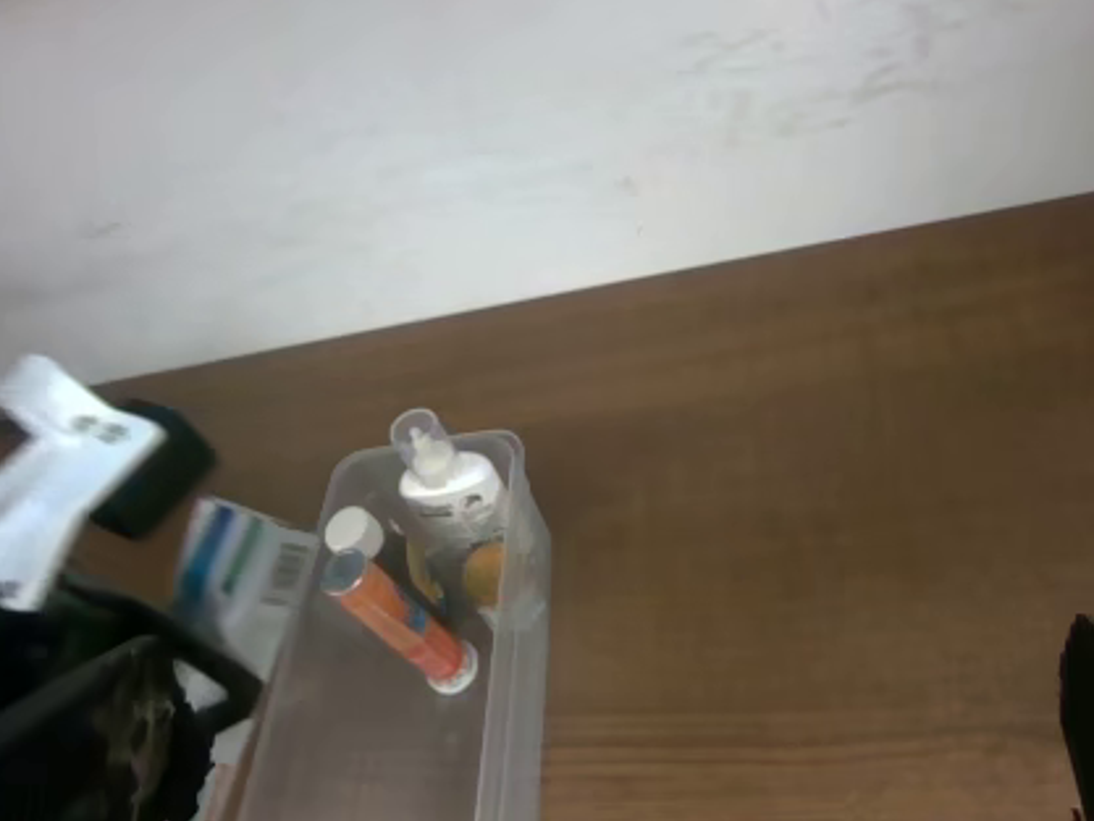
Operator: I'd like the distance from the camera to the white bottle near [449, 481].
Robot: 52.6 cm.
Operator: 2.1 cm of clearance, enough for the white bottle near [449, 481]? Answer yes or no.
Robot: No.
